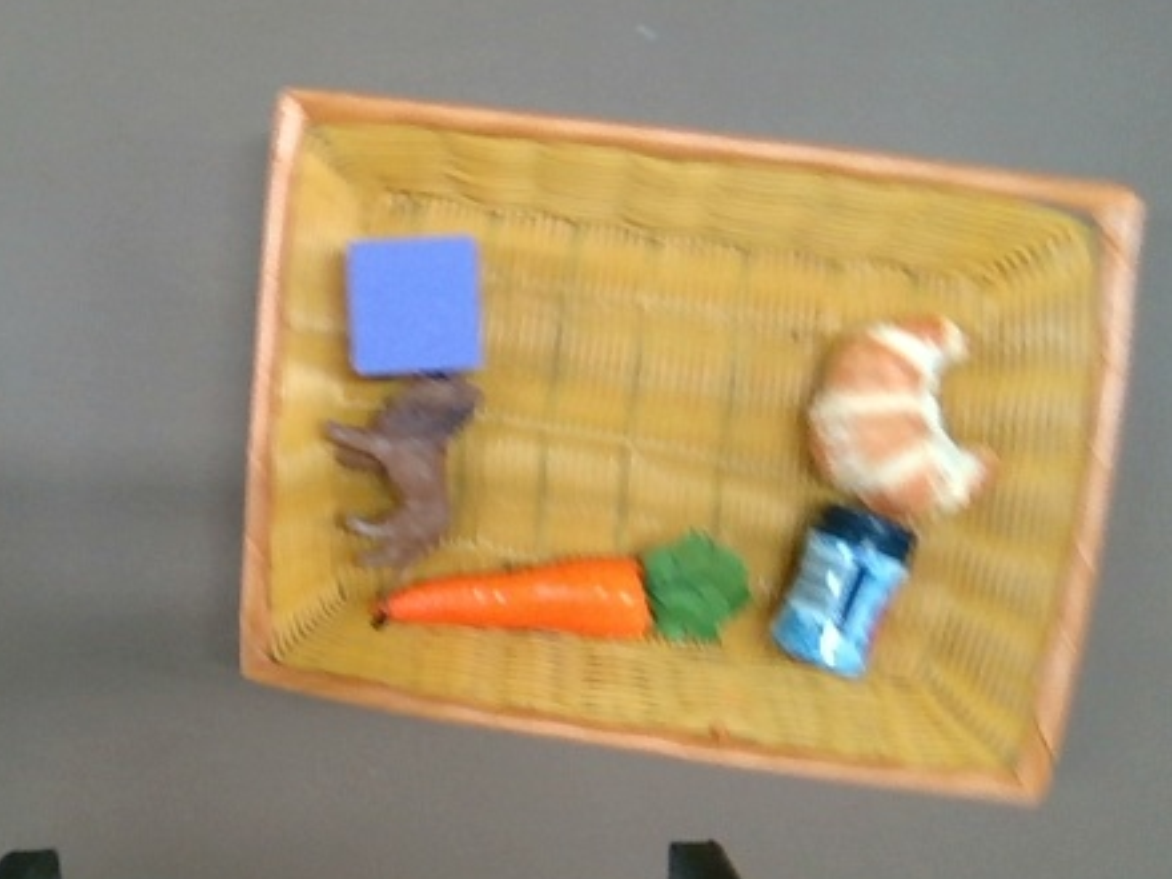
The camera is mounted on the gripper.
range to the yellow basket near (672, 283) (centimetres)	52
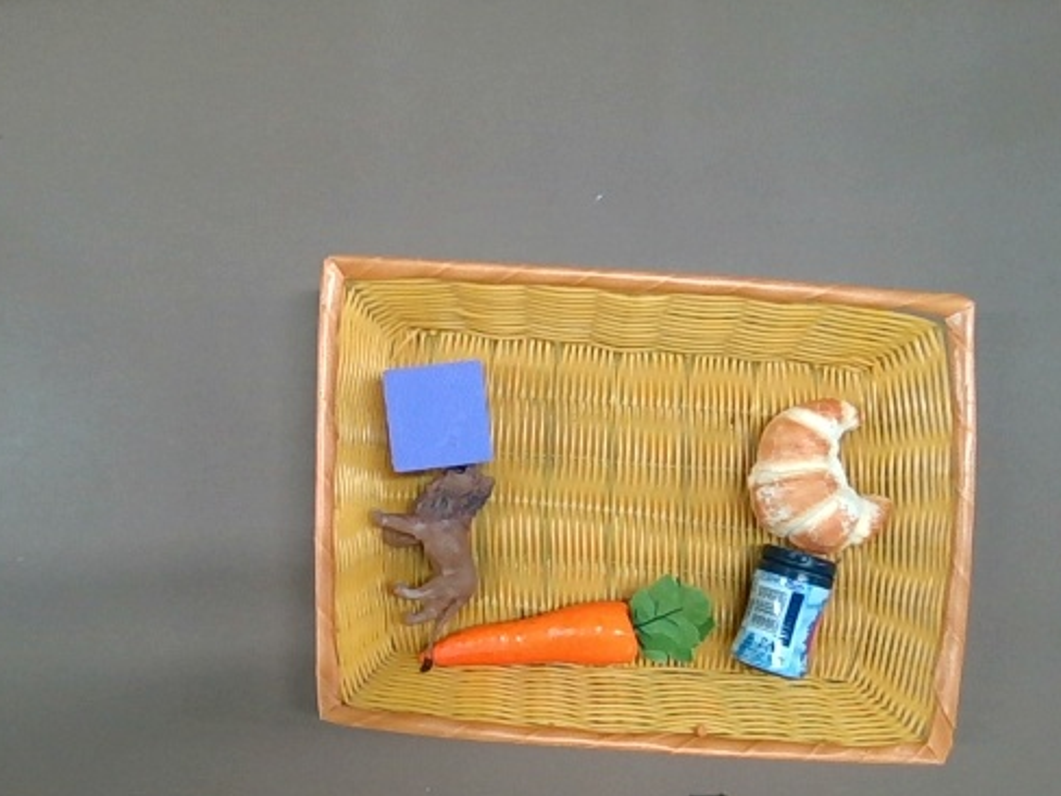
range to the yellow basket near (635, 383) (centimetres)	56
